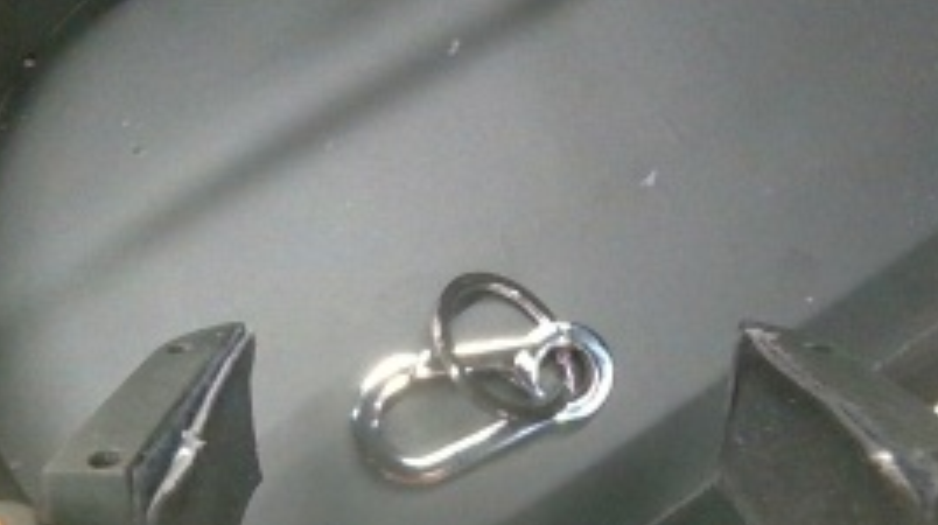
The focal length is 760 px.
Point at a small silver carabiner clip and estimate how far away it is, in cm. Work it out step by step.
Location: (505, 372)
Edge pixels: (353, 422), (574, 325)
Apparent size = √((574 − 353)² + (422 − 325)²) = 241 px
Real size ≈ 4.6 cm
Depth = focal length × real size ÷ apparent size = 760 × 4.6 ÷ 241 = 14.5 cm
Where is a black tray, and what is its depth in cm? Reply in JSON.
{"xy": [719, 117], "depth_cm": 15.7}
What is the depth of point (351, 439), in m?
0.14
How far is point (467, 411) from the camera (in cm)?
14.3
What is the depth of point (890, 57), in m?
0.16
